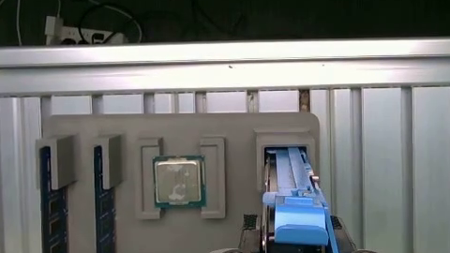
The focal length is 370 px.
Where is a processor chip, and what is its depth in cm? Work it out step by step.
Pixel: (178, 174)
Edge pixels: (155, 182), (203, 180)
Span in pixels = √((203 − 155)² + (182 − 180)²) = 48 px
True span ≈ 3.4 cm
Distance from the camera = focal length × true span / span in pixels = 370 × 3.4 / 48 = 26.2 cm
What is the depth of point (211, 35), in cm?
112.4
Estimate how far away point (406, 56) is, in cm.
28.9
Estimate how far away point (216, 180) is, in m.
0.272
